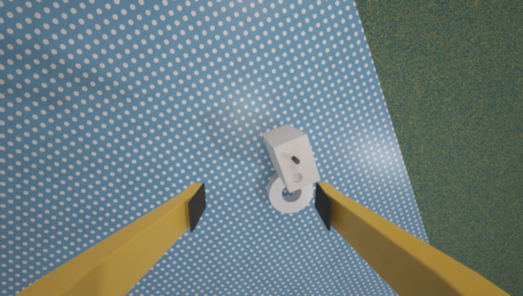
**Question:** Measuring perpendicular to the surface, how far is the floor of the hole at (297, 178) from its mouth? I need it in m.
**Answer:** 0.003 m.

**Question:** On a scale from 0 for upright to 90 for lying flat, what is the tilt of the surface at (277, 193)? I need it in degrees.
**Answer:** 90 deg.

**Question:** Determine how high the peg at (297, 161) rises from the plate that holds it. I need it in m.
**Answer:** 0.012 m.

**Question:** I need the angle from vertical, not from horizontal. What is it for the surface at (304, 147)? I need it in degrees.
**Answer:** 90 deg.

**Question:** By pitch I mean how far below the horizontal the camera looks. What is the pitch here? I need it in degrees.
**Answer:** 72 deg.

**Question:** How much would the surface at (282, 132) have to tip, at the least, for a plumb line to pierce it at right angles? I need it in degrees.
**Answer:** 90 deg.

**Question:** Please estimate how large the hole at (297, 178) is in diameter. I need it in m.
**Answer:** 0.013 m.

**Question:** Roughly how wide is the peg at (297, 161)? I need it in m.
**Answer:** 0.006 m.

